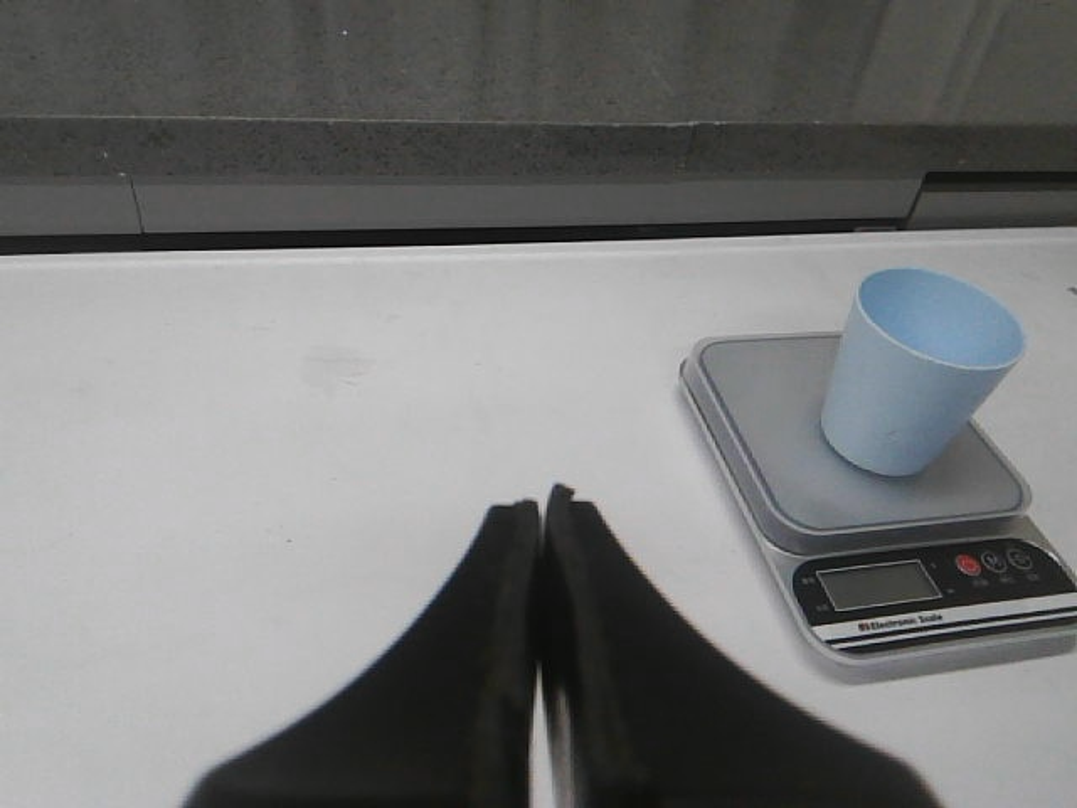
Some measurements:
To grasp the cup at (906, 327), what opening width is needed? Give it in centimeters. 6.8 cm
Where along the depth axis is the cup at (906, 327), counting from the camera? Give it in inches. 16.2 in
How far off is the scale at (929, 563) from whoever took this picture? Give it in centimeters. 39.7 cm
